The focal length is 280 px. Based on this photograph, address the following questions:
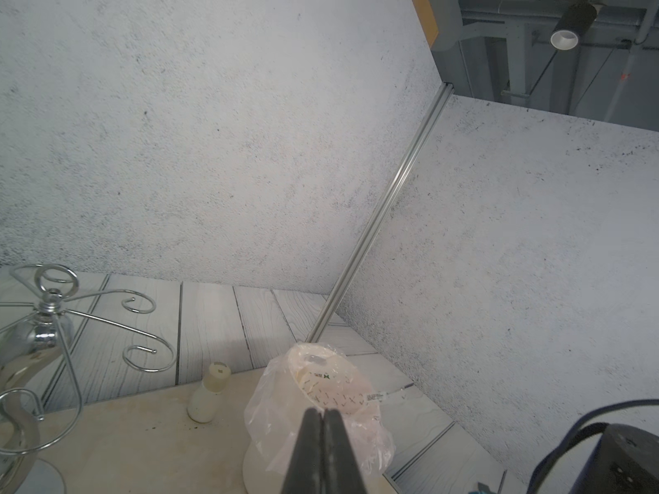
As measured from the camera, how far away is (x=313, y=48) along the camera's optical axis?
52.0cm

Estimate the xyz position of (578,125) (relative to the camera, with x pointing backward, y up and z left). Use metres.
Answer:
(-0.655, 0.250, -0.545)

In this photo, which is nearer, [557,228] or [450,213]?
[557,228]

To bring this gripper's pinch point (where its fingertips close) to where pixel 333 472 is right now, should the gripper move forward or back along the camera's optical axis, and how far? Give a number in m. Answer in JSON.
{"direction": "back", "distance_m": 0.029}

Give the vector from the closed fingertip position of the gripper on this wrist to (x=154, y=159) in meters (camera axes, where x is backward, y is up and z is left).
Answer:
(-0.323, 0.180, 0.264)

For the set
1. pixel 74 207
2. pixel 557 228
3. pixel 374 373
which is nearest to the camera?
pixel 74 207

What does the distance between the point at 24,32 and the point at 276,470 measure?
570 mm

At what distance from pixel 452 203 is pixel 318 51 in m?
0.498

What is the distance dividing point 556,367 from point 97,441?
0.893m

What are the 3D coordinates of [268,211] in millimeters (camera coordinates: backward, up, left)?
(-610, 71, 136)

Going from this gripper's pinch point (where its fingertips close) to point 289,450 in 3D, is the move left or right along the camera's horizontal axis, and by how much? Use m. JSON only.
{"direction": "left", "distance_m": 0.052}

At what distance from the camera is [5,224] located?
33.0 cm

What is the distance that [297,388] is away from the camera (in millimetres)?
435

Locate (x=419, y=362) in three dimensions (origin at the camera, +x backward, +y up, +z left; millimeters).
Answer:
(-768, -301, -247)

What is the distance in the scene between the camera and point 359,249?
896mm

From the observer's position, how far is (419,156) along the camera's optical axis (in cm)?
86.6

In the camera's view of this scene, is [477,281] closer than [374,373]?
Yes

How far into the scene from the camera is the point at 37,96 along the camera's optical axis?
0.309m

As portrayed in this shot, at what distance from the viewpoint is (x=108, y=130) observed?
1.196ft

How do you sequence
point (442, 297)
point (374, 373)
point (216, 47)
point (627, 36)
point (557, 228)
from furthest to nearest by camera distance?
point (627, 36) → point (374, 373) → point (442, 297) → point (557, 228) → point (216, 47)

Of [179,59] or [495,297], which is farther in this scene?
[495,297]

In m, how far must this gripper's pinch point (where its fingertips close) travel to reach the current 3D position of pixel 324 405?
0.467

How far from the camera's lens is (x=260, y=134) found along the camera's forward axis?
1.698 ft

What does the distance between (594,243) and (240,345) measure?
836 mm

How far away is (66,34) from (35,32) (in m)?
0.026

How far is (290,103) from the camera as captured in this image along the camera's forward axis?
53.4 cm

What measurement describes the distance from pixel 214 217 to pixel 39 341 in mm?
318
